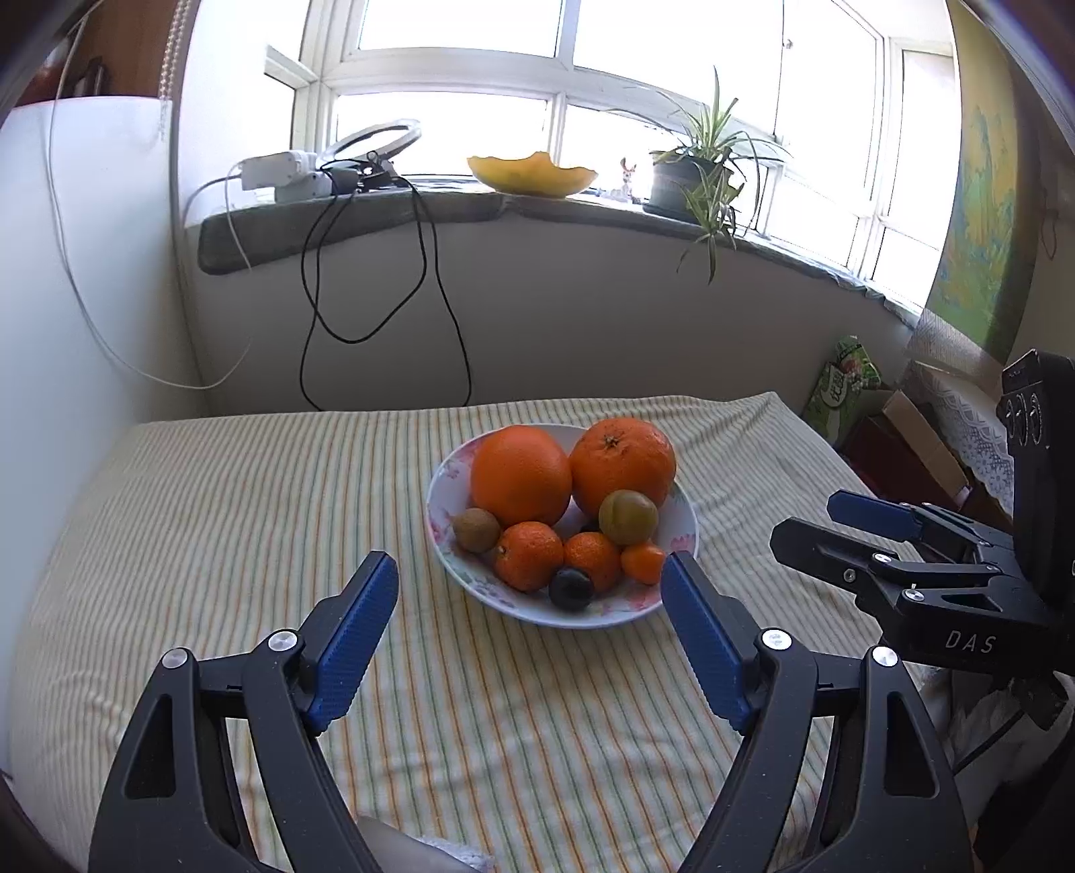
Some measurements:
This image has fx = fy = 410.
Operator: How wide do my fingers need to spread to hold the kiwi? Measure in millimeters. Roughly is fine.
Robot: 26
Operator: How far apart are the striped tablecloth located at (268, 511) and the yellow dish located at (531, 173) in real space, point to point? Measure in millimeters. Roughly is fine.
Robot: 468
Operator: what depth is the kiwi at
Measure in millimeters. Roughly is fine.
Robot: 226
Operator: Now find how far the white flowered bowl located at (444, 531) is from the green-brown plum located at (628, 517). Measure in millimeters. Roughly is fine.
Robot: 106
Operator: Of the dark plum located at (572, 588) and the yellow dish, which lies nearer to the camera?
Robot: dark plum
